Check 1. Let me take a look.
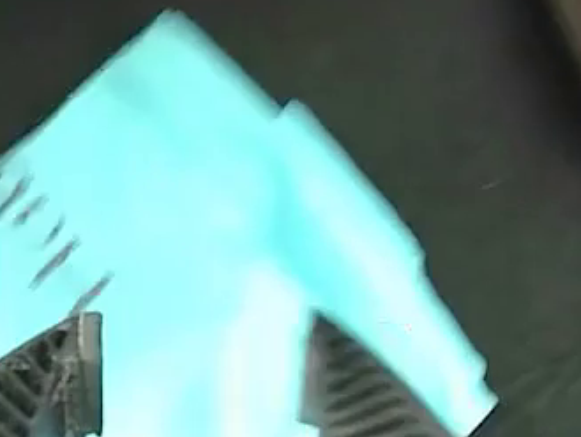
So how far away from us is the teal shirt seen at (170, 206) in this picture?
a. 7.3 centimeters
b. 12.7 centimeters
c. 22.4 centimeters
c
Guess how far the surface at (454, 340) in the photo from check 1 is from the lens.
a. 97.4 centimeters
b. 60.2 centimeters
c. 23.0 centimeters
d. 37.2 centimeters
c
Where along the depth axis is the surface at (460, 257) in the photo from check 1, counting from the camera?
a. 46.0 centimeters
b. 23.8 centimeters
b
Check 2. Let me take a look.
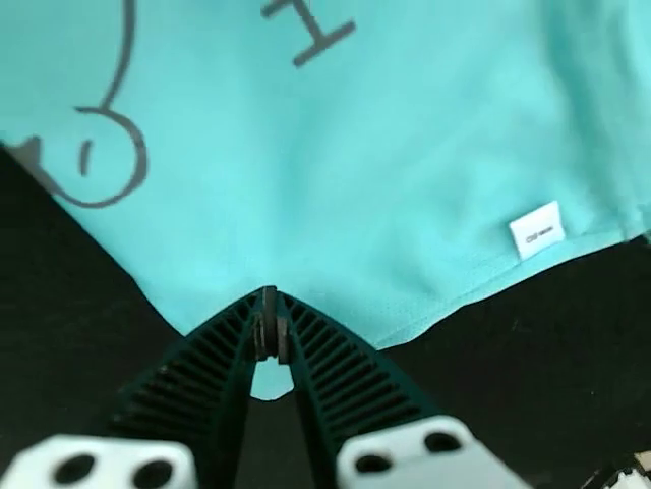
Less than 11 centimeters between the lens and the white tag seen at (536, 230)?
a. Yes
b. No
b
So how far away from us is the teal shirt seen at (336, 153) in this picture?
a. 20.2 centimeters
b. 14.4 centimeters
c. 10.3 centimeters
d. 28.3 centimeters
b
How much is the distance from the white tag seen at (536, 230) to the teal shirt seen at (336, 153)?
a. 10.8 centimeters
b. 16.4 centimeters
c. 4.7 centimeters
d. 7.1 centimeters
d
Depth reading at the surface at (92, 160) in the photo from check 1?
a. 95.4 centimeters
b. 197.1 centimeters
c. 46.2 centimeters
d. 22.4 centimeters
d
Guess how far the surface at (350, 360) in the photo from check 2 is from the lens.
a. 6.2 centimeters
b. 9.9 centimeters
b
